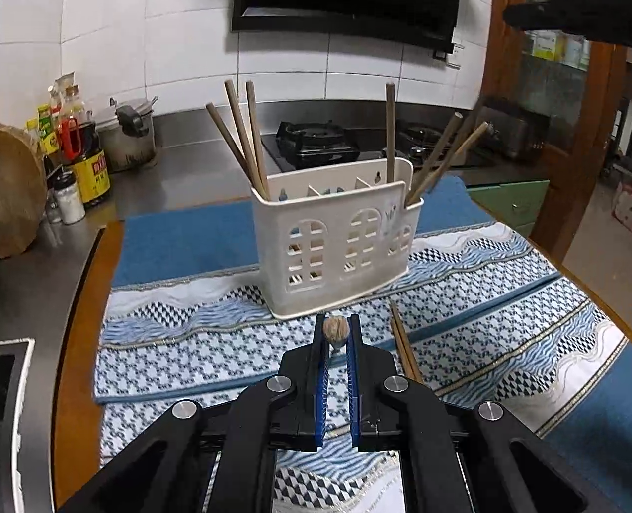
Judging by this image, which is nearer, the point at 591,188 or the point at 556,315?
the point at 556,315

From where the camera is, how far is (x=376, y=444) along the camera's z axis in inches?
2.65

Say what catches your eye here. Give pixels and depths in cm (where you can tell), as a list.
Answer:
- white plastic utensil holder (335, 233): 29.3 cm
- chopstick (336, 329)
- blue patterned mat (186, 342): 29.8 cm

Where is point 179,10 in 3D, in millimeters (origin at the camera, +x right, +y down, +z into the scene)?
(-463, -783, 674)

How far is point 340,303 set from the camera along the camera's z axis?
13.92 inches

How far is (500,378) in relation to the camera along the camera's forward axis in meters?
0.267

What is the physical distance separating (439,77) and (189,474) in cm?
149.2

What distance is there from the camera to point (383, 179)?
1.188ft

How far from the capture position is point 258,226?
289mm

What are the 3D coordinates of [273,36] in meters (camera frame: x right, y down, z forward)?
(-0.161, -0.749, 0.843)

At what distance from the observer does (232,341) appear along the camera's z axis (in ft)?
1.004

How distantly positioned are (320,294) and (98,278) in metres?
0.341

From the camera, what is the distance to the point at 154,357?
278 mm

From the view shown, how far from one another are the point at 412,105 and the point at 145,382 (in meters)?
1.314

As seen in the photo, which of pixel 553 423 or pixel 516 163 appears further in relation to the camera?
pixel 516 163

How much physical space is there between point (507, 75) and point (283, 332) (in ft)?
5.072

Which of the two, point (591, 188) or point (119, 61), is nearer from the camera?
point (119, 61)

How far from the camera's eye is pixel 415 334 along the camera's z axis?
1.039 ft
